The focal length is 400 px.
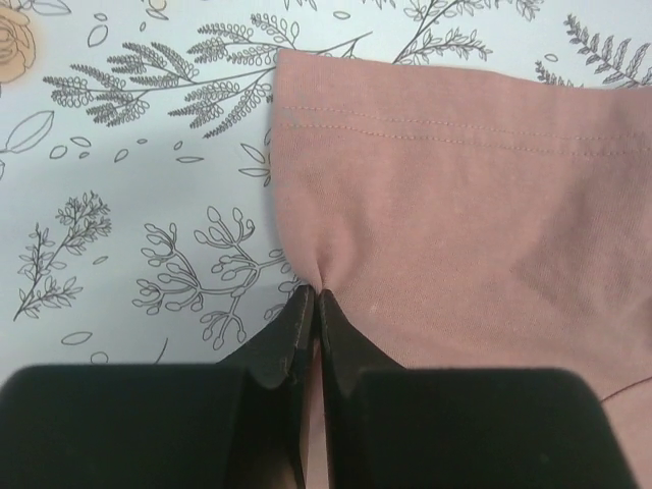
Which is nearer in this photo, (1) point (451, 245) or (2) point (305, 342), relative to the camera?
(2) point (305, 342)

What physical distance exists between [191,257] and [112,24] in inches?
3.29

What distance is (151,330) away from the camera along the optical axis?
5.88 inches

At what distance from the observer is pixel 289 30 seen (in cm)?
13.9

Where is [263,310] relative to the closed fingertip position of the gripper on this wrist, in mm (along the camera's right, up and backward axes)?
(-19, -5, -2)

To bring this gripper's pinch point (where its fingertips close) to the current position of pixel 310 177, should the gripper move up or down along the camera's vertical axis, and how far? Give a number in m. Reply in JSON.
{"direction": "up", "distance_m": 0.043}

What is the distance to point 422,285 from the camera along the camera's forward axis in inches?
5.99

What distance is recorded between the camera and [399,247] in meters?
0.149

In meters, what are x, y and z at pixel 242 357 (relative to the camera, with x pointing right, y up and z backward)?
(-0.016, -0.023, -0.083)

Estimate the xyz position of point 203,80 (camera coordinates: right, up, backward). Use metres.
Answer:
(-0.040, 0.058, -0.139)

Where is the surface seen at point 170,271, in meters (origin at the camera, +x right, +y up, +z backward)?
(-0.054, -0.009, -0.147)

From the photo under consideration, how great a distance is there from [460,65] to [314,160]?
0.065 metres

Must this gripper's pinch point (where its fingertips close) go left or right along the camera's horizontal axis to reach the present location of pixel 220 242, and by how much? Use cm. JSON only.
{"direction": "left", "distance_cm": 3.4}

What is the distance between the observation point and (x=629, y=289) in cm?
15.4

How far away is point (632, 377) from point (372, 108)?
0.153m

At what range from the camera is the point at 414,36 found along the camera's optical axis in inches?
5.60

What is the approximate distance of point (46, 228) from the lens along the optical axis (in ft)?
0.464

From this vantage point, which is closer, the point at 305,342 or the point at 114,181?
the point at 305,342

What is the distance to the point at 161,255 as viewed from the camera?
146 mm

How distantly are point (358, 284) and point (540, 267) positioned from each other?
72mm

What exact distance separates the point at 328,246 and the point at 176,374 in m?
0.115

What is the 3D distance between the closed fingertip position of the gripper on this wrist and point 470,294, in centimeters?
6.1

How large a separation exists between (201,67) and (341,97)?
50 millimetres

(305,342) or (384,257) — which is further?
(384,257)

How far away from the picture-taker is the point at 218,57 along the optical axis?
13.8 cm
